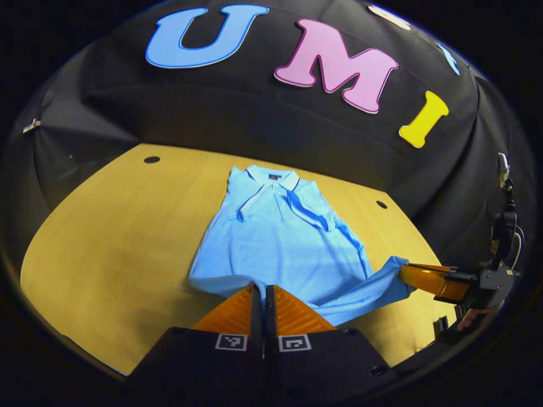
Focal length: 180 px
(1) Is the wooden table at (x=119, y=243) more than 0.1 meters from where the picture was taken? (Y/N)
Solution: Y
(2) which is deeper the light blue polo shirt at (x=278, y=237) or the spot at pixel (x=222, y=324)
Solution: The light blue polo shirt at (x=278, y=237), by depth.
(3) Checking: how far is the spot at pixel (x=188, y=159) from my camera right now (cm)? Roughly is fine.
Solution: Maybe 53 centimeters.
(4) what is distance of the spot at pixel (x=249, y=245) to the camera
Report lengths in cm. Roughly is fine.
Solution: Roughly 31 centimeters.
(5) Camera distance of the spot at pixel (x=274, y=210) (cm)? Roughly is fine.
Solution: Maybe 41 centimeters.
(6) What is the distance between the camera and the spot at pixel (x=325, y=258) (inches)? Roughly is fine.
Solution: That's 13 inches.
